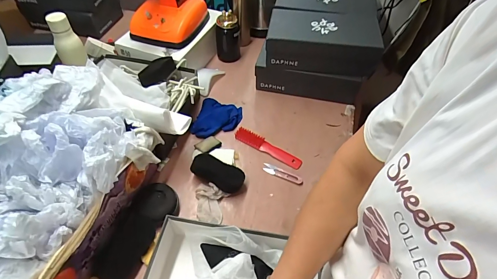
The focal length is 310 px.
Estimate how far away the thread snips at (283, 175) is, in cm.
74.9
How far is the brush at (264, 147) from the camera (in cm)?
79.5
